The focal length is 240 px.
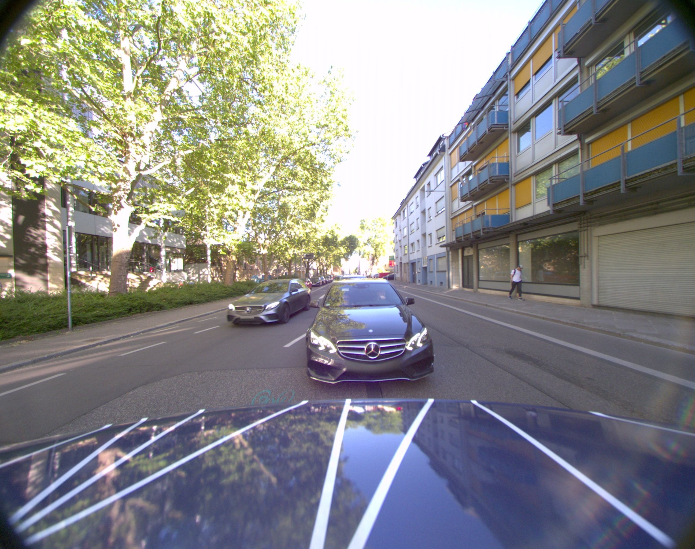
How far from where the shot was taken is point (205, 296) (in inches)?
583

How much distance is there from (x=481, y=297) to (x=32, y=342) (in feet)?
60.8

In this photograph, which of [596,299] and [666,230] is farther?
[596,299]

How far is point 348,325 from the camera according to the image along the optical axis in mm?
3749

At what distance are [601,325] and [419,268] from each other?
25133 millimetres

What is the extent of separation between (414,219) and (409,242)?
4.07 m

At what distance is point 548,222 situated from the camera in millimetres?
10226

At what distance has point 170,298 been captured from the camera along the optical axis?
12453 mm

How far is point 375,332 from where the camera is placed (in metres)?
3.41

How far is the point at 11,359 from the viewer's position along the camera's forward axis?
5.51 m

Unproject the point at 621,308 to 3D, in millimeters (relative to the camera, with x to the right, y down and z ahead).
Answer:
(8875, 1006, 7941)

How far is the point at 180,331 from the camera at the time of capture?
27.7 feet

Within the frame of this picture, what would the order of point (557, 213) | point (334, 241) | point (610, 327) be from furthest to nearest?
point (334, 241), point (557, 213), point (610, 327)

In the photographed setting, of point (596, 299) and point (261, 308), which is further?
point (596, 299)

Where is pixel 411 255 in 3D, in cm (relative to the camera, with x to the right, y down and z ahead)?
(908, -320, 3551)

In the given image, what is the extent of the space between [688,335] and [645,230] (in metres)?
3.33

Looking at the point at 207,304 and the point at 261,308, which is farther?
the point at 207,304

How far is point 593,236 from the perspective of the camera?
877cm

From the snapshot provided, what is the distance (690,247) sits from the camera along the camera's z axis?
20.7ft

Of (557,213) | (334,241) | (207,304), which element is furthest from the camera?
(334,241)

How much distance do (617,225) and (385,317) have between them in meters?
9.36

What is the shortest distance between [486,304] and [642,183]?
23.0ft

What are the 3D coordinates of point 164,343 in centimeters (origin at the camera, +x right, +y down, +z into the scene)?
(-513, 184, 680)
